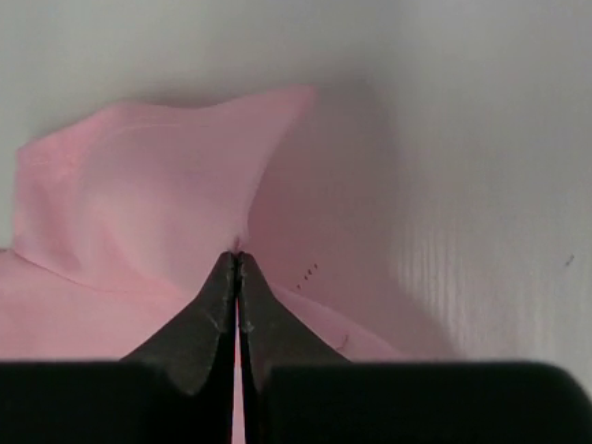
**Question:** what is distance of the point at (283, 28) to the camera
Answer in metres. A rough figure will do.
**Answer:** 0.24 m.

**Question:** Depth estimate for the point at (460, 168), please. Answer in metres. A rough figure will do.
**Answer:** 0.23 m.

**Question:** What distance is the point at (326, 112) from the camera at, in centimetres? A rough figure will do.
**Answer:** 24 cm.

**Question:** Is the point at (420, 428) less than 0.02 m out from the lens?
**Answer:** No.

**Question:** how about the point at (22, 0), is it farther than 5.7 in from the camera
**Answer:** Yes.

